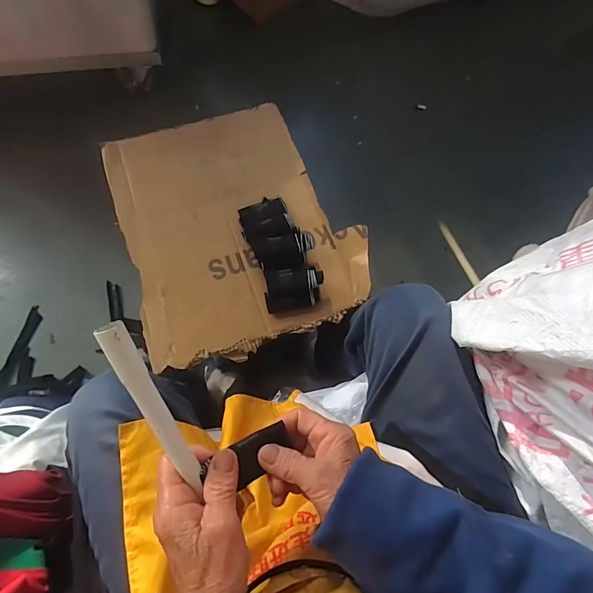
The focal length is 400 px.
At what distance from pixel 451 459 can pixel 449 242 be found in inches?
30.47

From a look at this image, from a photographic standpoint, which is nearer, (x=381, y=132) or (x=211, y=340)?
(x=211, y=340)

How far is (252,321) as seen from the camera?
23.85 inches

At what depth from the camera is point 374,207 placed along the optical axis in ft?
5.323

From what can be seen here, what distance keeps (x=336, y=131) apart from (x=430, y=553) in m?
1.559

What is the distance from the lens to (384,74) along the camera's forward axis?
1434mm

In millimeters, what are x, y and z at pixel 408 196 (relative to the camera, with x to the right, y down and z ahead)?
(429, -385, 1533)

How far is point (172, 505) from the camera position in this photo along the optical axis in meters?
0.285

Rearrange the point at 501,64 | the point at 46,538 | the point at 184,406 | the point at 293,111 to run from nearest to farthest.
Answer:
the point at 46,538 < the point at 184,406 < the point at 293,111 < the point at 501,64

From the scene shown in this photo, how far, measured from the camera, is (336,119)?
5.151 ft

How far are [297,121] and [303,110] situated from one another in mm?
49

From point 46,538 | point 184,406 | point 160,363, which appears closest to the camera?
point 46,538

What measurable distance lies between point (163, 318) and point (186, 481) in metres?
0.341

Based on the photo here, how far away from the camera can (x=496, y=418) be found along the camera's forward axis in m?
0.443

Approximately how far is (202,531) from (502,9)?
2138mm

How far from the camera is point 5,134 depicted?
1.033m

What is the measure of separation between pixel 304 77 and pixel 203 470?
5.146ft

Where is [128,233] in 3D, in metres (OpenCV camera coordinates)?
(-0.273, -0.103, 0.645)

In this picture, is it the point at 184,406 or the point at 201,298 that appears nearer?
the point at 184,406

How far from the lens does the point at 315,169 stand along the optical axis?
1693 millimetres

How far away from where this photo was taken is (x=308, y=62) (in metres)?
1.499

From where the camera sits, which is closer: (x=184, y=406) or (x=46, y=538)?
(x=46, y=538)

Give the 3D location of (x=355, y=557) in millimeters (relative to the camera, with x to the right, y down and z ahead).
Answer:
(41, 181, 282)
